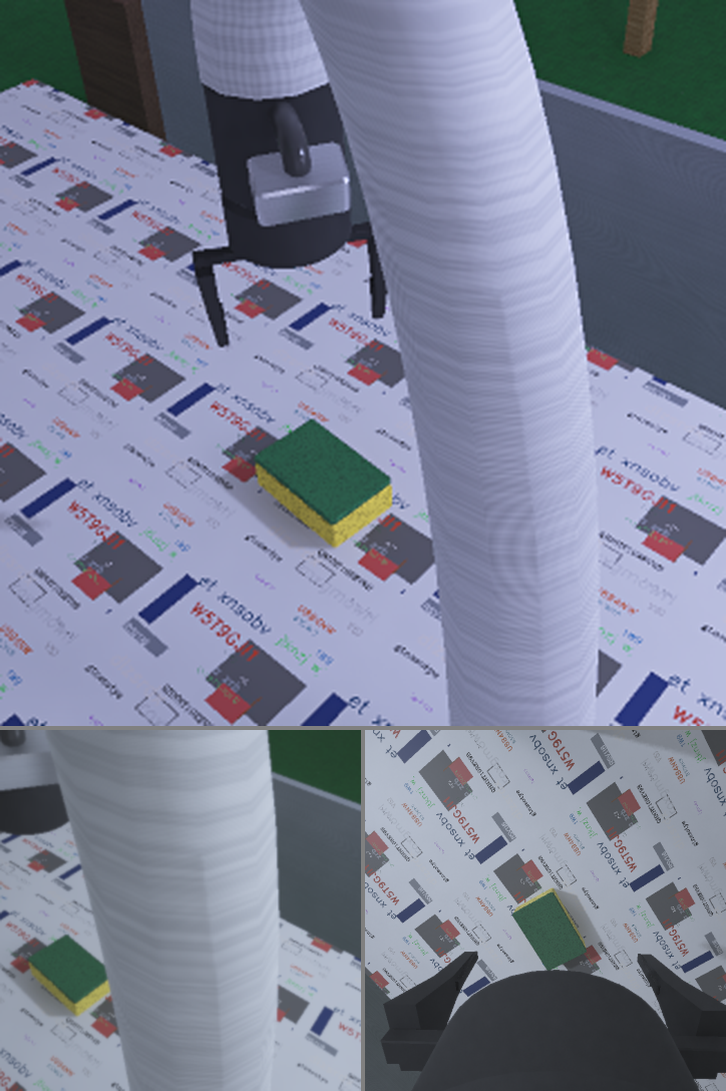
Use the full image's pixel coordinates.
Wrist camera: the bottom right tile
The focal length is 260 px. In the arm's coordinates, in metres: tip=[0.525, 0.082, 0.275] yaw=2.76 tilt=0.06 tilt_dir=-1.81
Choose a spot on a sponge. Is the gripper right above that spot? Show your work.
Sponge: pixel (550, 930)
Where the gripper would land: (558, 884)
Gap right in the picture ≈ -0.011 m
Gap up in the picture ≈ -0.057 m
Picture right, in the arm's axes = (cos(yaw), sin(yaw)) = (cos(2.76), sin(2.76)) = (-0.928, 0.372)
Picture up, in the arm's axes = (-sin(yaw), cos(yaw)) = (-0.372, -0.928)
Move = gap right * picture right + gap up * picture up = -0.011 * (-0.928, 0.372) + (-0.057) * (-0.372, -0.928) = (0.031, 0.049) m
New position = tip + move = (0.525, 0.082) + (0.031, 0.049) = (0.556, 0.131) m
Distance to move = sqrt(0.031^2 + 0.049^2) = 0.058 m
Lined up (within 0.02 m)? 0.058 >= 0.02, so no
